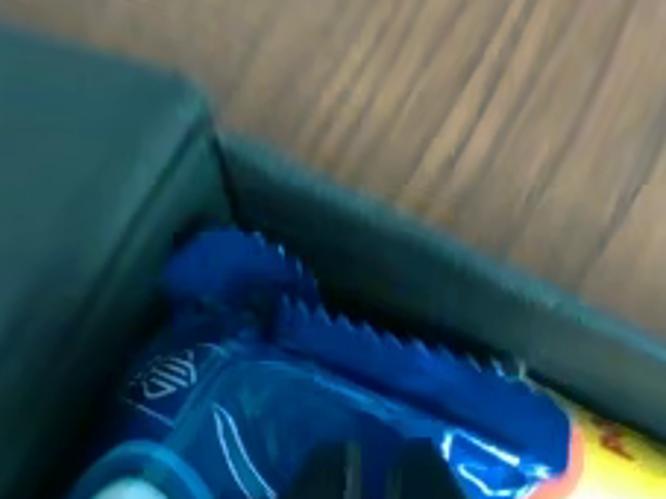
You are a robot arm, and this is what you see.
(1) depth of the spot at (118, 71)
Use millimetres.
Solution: 111
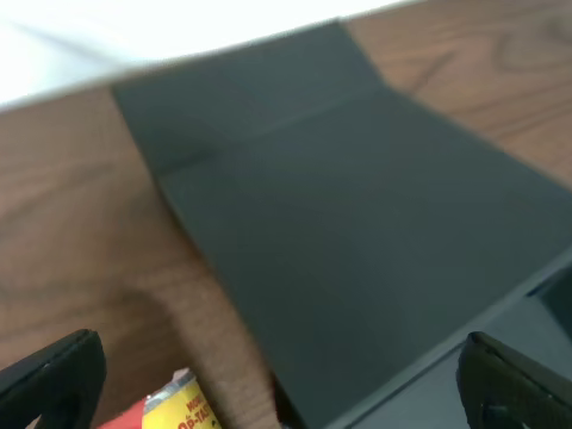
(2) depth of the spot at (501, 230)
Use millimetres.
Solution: 205
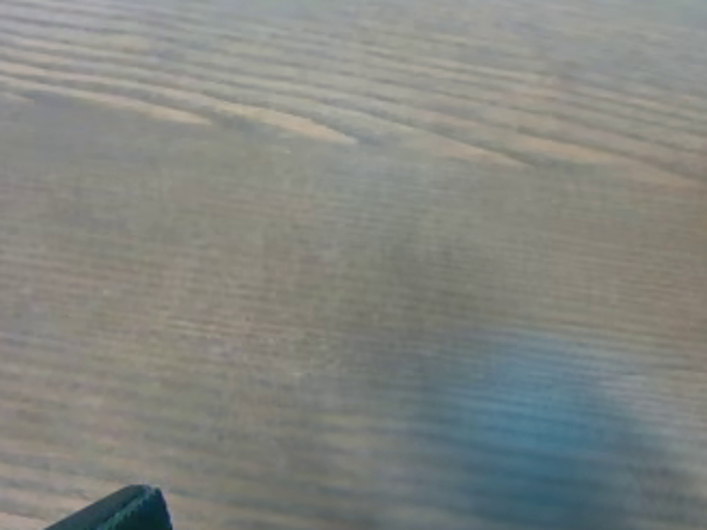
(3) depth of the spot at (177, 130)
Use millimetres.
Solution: 312
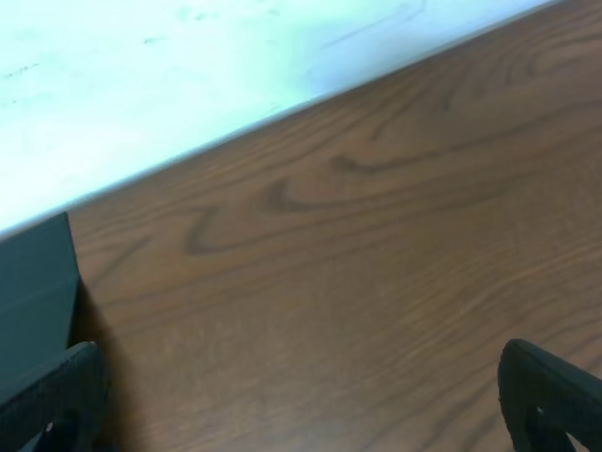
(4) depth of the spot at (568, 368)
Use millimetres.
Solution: 75
